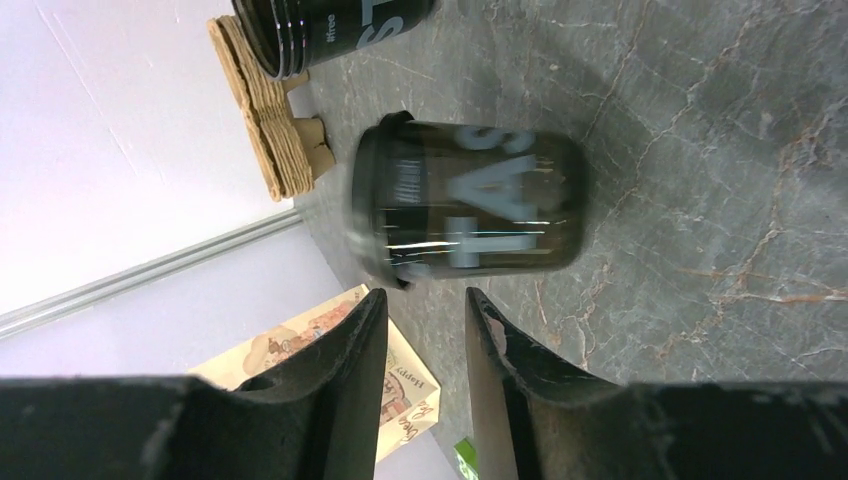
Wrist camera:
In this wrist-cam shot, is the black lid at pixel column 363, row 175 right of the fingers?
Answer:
no
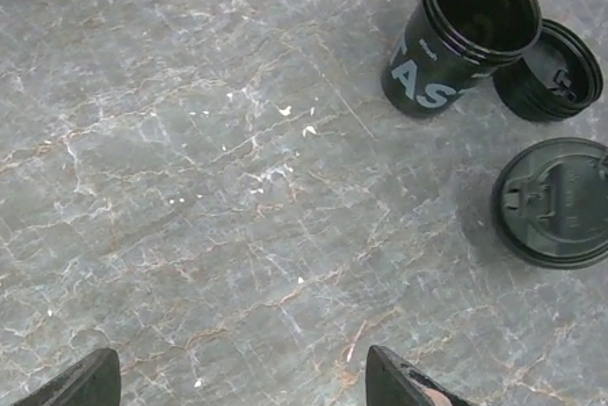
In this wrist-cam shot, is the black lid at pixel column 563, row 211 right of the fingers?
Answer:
yes
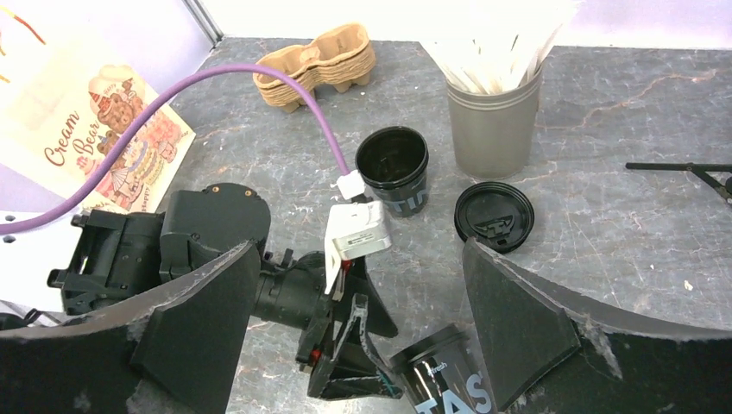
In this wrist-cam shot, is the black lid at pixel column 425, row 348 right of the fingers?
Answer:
yes
